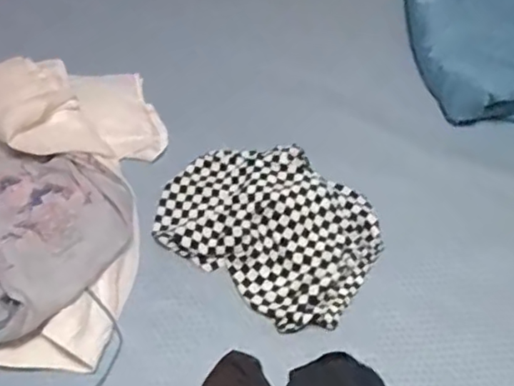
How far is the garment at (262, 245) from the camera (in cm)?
102.7
